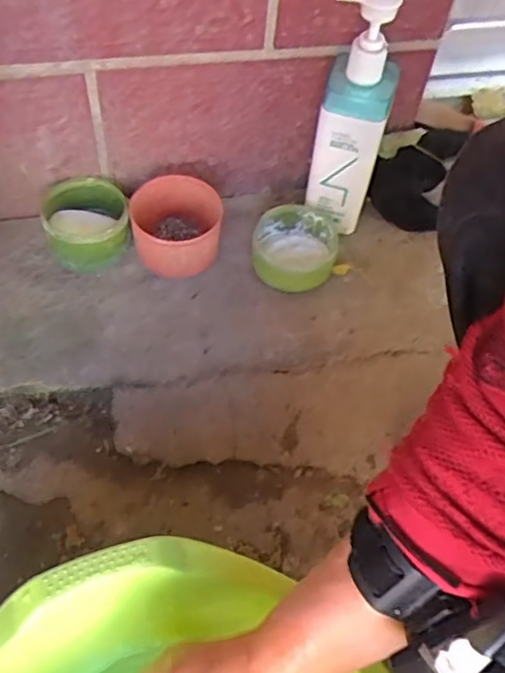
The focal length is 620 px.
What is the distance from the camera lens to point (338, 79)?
0.65 meters

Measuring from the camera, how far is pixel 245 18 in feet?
2.14

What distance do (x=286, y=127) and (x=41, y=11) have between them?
1.003ft

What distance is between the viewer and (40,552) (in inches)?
23.31

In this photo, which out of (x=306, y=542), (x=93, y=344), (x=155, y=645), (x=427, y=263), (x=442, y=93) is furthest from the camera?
(x=442, y=93)

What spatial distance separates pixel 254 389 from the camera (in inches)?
26.82

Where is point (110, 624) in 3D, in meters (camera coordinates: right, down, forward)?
(-0.109, 0.222, 0.470)

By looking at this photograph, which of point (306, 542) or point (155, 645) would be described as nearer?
point (155, 645)

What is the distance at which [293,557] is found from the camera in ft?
1.96

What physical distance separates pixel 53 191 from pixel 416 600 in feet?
2.11

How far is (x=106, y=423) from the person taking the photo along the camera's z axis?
66.2 cm

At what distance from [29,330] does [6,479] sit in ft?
0.56

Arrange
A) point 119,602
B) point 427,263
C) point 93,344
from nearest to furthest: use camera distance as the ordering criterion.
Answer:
point 119,602
point 93,344
point 427,263

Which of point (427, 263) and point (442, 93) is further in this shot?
point (442, 93)

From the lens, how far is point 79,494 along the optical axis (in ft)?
2.05

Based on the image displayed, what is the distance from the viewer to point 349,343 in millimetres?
720

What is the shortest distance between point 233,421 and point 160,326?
0.15 meters

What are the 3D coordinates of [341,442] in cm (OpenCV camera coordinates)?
(9.5, 11.3, 66.4)

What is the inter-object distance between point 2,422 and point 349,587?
18.19 inches

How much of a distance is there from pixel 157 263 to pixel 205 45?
241 mm

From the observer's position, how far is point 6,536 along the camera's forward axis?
593mm

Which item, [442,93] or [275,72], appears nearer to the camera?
[275,72]

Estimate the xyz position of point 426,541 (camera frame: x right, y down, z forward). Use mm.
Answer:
(86, 102, 310)
